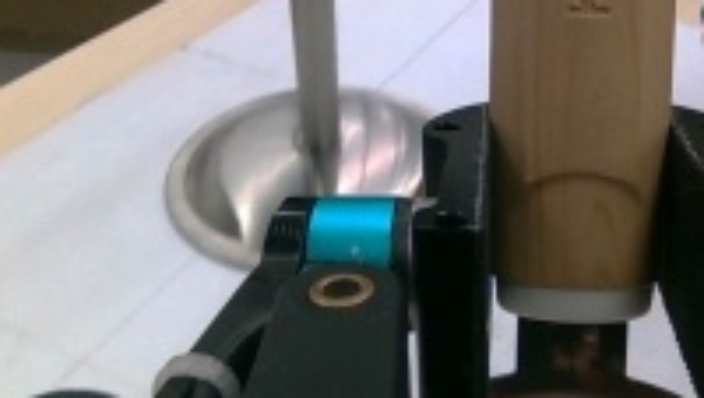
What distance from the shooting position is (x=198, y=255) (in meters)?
0.354

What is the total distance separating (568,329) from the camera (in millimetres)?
93

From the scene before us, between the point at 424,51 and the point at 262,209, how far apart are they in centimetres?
17.9

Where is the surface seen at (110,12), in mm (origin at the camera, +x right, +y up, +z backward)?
(-480, 384, -1649)

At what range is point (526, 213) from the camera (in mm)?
92

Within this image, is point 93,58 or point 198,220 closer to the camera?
point 198,220

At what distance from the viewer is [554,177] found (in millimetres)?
90

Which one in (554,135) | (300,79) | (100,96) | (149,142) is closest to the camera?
(554,135)

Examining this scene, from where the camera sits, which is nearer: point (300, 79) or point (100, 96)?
point (300, 79)

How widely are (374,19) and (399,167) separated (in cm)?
17.1

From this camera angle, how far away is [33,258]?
35.9cm

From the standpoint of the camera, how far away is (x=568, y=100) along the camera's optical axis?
87 mm

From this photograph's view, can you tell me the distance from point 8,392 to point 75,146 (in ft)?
0.497

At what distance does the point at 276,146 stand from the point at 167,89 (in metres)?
0.096

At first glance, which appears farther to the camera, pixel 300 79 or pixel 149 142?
pixel 149 142

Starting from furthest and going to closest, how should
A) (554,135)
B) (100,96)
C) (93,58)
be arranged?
(93,58) → (100,96) → (554,135)

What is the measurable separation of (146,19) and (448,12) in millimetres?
213

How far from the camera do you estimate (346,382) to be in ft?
0.192

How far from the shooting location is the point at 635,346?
0.981ft

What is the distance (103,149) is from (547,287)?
360 mm

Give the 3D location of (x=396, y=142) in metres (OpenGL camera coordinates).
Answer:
(0.024, 0.030, -0.401)

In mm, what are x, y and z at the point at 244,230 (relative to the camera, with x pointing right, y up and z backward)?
(-45, -13, -359)

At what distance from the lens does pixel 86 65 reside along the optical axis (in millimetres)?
514
